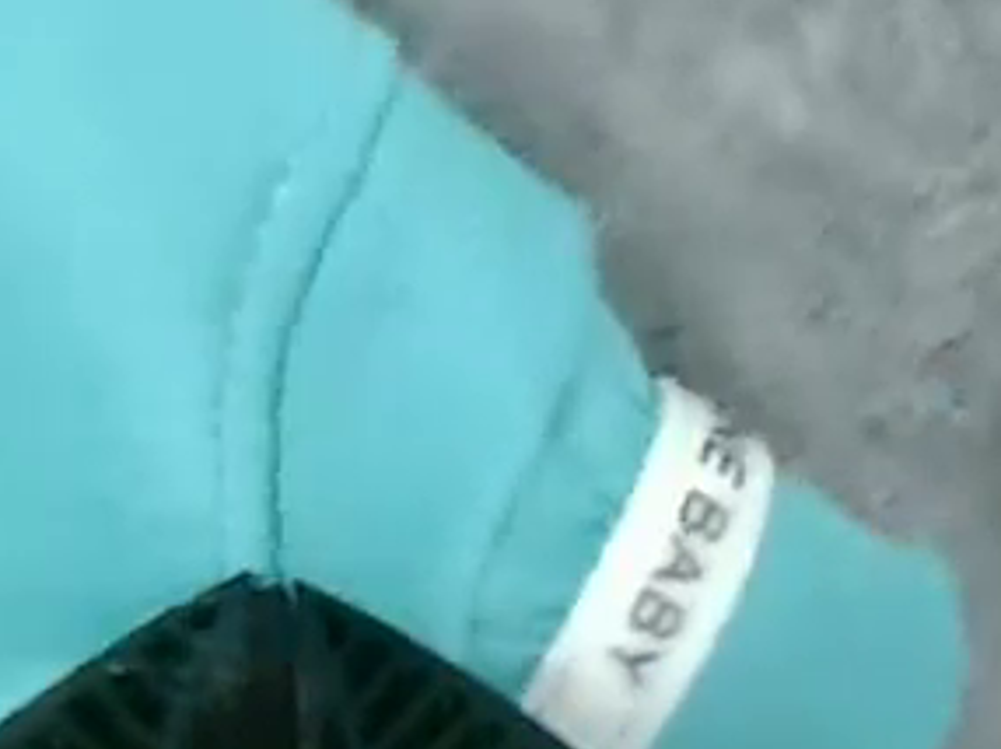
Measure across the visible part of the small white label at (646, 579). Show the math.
True size ≈ 1.2 cm
Edges: (599, 559), (728, 614)
Size in pixels = √((728 − 599)² + (614 − 559)²) = 140 px
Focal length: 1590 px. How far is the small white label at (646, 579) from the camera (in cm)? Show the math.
Depth = focal length × true size / size in pixels = 1590 × 1.2 / 140 = 13.6 cm
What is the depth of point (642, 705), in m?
0.127
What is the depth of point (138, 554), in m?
0.121
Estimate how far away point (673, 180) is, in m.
0.131
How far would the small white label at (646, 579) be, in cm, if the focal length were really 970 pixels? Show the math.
Depth = focal length × true size / size in pixels = 970 × 1.2 / 140 = 8.3 cm
